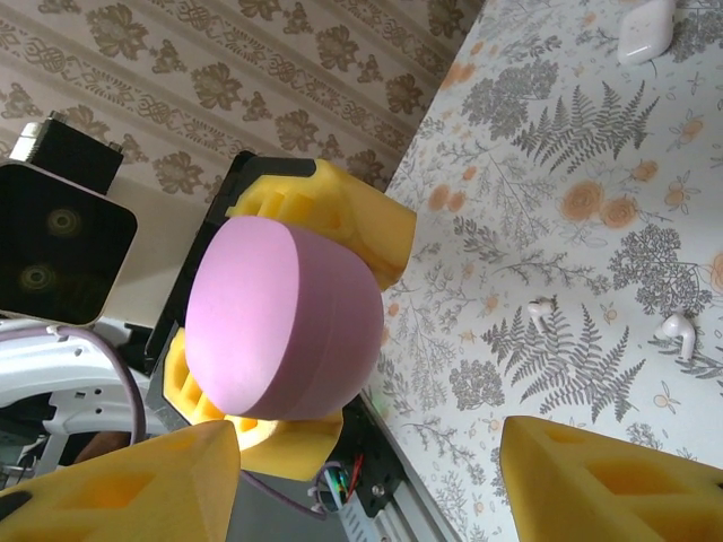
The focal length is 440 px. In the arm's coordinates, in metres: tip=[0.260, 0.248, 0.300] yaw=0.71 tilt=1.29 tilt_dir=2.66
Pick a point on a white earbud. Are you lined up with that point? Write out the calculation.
White earbud: pixel (678, 330)
Spot straight below the gripper: (370, 438)
Gap right in the image ≈ -0.002 m
Gap up in the image ≈ 0.120 m
Image right, in the arm's axes = (cos(yaw), sin(yaw)) = (cos(0.71), sin(0.71)) = (0.758, 0.652)
Image up, in the arm's axes = (-sin(yaw), cos(yaw)) = (-0.652, 0.758)
Move = gap right × image right + gap up × image up = -0.002 × (0.758, 0.652) + 0.120 × (-0.652, 0.758) = (-0.080, 0.090) m
Goal = tip + move = (0.260, 0.248) + (-0.080, 0.090) = (0.180, 0.338) m
Length of the move = √((-0.080)² + 0.090²) = 0.120 m
Lined up (within 0.02 m)? 0.120 ≥ 0.02, so no
